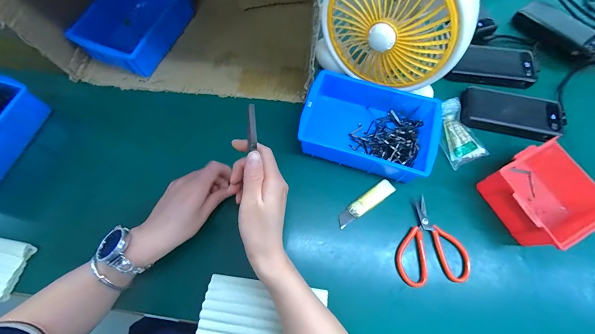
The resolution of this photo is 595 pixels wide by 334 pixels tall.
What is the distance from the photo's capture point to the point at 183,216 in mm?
351

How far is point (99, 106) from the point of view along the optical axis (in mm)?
501

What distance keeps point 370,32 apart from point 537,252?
1.364ft

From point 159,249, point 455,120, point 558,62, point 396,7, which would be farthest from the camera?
point 558,62

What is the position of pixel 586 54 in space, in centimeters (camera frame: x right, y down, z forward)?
(54.4, -21.2, 50.8)

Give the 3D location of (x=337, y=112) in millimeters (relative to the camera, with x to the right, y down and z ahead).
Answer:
(71, -95, 470)

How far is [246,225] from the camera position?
28.3 centimetres

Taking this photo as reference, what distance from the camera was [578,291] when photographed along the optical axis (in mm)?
398

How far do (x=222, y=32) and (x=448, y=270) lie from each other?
0.576 meters

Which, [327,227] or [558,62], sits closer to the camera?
[327,227]

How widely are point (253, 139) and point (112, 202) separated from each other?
35.2cm

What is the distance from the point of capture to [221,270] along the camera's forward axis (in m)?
0.406

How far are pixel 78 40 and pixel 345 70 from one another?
48.0 centimetres

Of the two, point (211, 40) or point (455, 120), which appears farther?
point (211, 40)

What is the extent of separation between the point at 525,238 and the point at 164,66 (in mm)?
672

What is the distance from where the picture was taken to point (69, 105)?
502mm

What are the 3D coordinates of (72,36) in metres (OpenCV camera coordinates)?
(-0.393, -0.229, 0.471)

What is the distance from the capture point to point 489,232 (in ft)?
1.367

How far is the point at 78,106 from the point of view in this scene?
0.502 m

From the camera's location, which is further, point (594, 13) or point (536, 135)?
point (594, 13)

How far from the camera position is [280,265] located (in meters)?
0.293

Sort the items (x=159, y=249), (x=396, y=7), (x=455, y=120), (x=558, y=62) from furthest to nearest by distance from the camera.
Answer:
1. (x=558, y=62)
2. (x=455, y=120)
3. (x=396, y=7)
4. (x=159, y=249)

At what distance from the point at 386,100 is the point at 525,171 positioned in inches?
10.13
